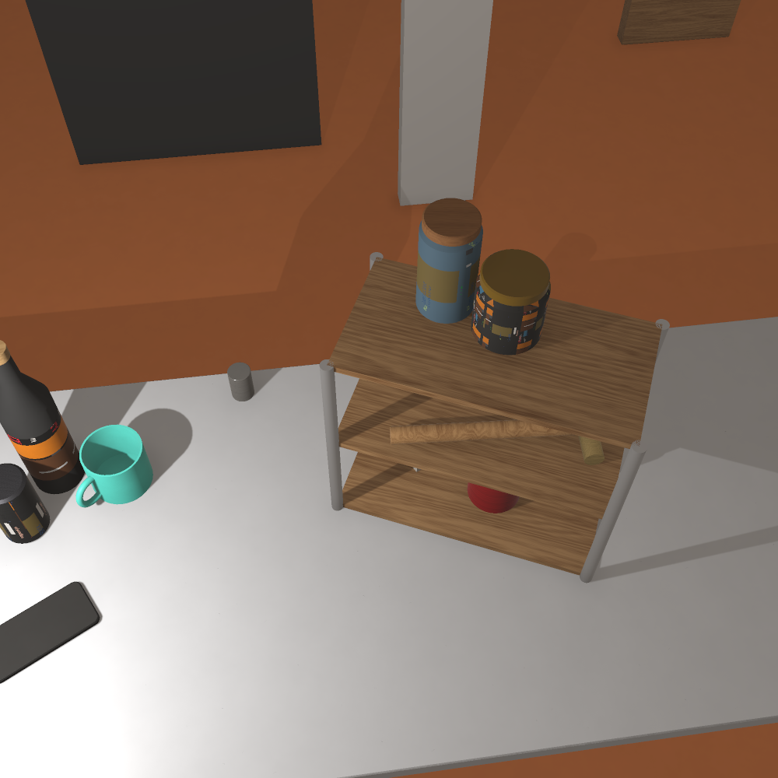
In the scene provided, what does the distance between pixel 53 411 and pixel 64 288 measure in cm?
167.0

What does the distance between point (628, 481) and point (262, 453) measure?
0.59 metres

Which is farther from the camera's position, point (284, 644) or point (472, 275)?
point (284, 644)

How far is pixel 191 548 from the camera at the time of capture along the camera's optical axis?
1.34 m

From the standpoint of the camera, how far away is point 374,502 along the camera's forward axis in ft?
4.53

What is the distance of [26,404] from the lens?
48.74 inches

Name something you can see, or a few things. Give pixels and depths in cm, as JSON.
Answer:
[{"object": "mug", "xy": [112, 459], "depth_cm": 142.9}, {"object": "jar", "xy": [448, 260], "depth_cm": 105.7}]

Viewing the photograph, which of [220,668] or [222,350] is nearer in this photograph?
[220,668]

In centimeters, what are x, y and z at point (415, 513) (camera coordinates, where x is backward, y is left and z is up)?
(-137.0, -3.9, -18.4)

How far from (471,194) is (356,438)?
77.46 inches

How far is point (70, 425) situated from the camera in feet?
4.82

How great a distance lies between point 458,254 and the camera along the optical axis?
105.1 centimetres

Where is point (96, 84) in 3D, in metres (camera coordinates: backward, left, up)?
(-2.930, 0.928, 0.965)

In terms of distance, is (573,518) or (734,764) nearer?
(573,518)

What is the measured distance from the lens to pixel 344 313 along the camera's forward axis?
9.116 feet

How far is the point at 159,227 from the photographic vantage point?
2992 mm

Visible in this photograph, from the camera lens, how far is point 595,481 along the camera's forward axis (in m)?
1.21

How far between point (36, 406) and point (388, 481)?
512mm
